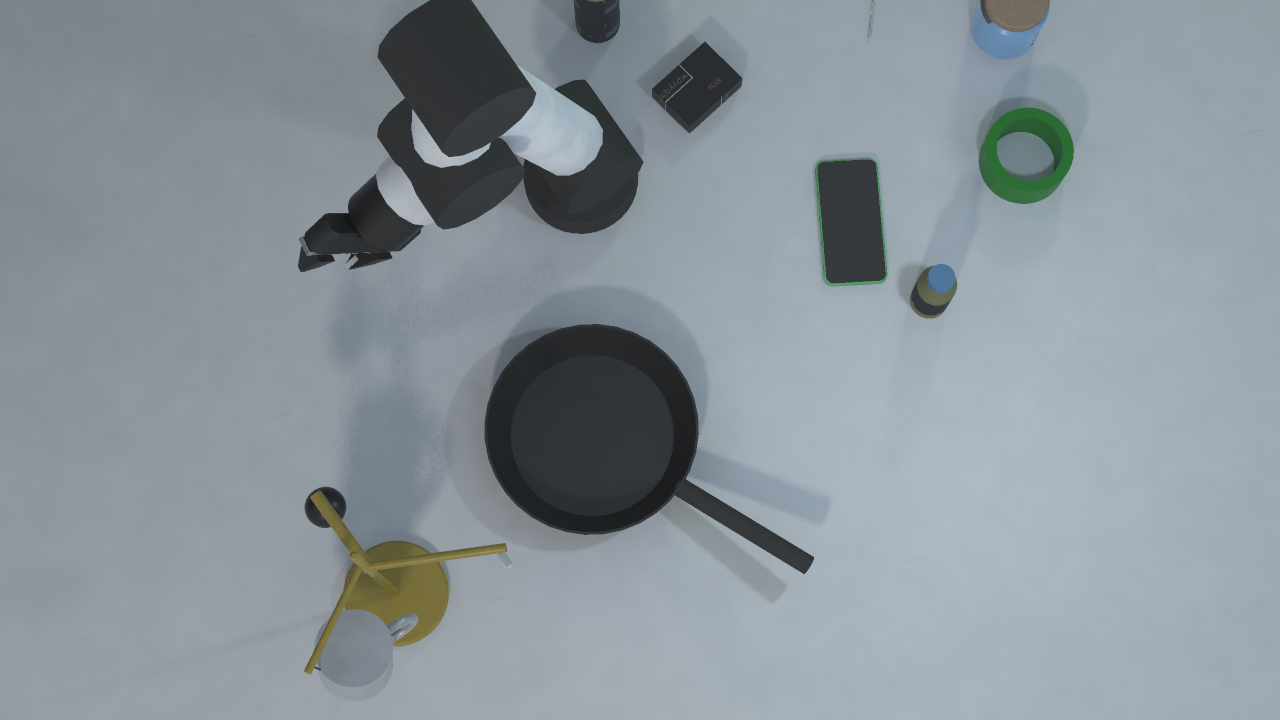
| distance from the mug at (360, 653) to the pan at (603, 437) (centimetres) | 43 |
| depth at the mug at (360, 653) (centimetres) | 199 |
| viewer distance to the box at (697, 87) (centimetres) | 234 |
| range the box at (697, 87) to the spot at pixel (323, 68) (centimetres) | 45 |
